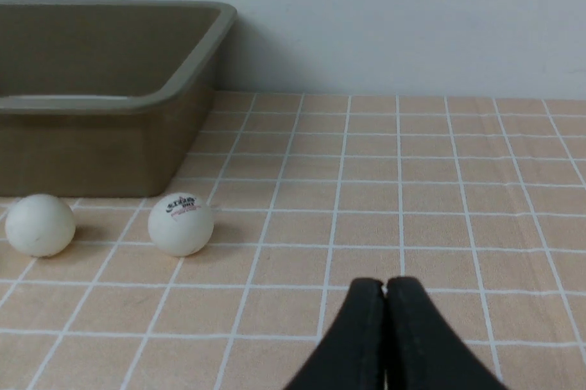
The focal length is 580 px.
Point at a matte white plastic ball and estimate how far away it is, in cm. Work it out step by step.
Pixel: (40, 224)
Edges: (40, 194), (40, 256)
Size in the image = 256 - 194 = 62 px
True size ≈ 3.9 cm
Depth = focal length × true size / size in the image = 580 × 3.9 / 62 = 36.5 cm
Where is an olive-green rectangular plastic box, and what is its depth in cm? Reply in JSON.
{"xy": [77, 76], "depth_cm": 57.2}
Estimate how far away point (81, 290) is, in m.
0.35
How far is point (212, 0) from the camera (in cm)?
55.8
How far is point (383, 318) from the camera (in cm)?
9.7
